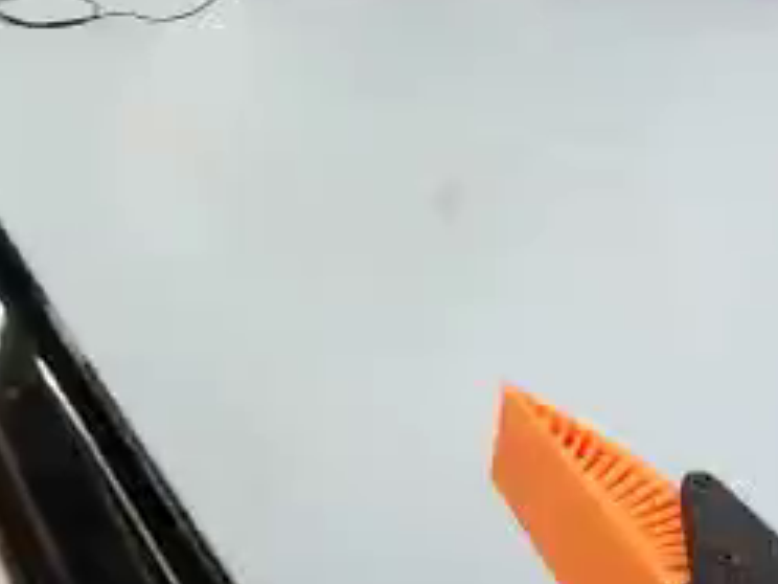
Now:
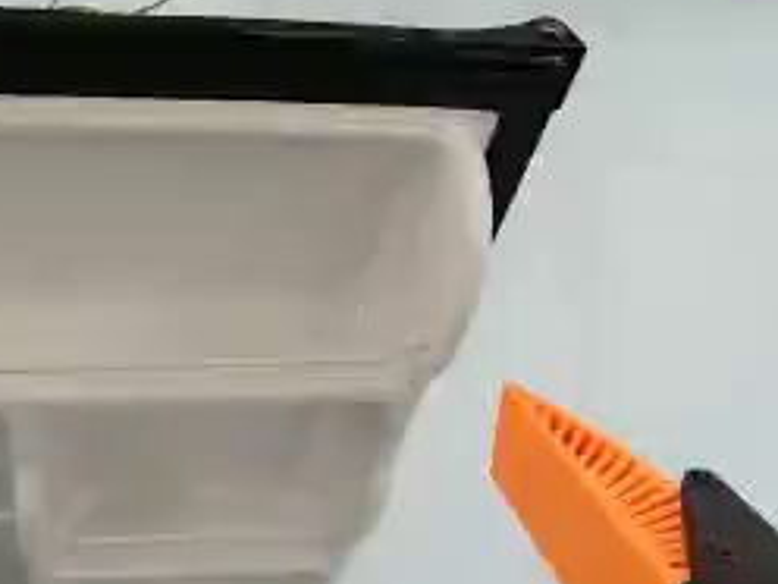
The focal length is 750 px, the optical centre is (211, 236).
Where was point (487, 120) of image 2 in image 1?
moved
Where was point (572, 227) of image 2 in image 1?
[613, 215]
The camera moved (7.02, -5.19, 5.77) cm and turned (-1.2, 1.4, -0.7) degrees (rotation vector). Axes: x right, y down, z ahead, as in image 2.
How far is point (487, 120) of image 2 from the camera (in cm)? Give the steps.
Match in image 1: it moved, so can't triangulate
Depth ≈ 37.7 cm
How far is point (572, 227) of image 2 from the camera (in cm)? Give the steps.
Match in image 1: (613, 215)
Lens distortion: small
Corrected for the turn = (613, 215) rotated by (1.2, -1.4, 0.7) degrees = (590, 204)
Parallax in y = 204 - 227 = -23 px
Pixels from centre = 204 - 236 = -32 px
Depth = (focal length × move down - pixels from centre × move ahead) / parallax = (750 × (-5.19) - (-32) × 5.77) / (-23) = (-3892.5 - (-184.64)) / (-23) = -3707.86 / (-23) = 161.2 cm
